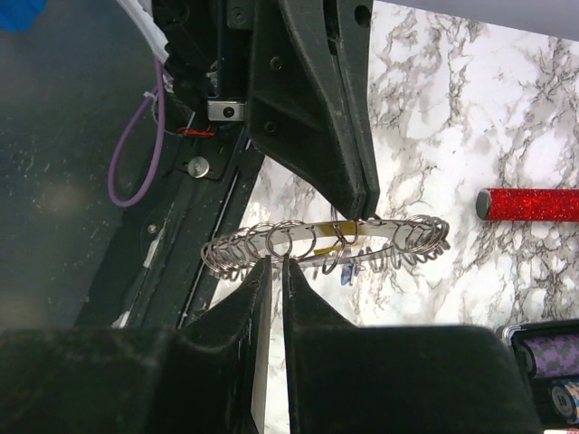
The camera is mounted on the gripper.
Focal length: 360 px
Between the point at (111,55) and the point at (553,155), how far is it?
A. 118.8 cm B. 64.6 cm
B. 64.6 cm
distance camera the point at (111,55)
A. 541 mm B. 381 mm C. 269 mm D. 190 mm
A. 541 mm
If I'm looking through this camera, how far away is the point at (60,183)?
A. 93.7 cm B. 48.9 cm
B. 48.9 cm
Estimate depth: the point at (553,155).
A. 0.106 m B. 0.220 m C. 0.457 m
C. 0.457 m
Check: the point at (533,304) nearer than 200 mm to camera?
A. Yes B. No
B. No
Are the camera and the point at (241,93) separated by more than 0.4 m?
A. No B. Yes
A. No
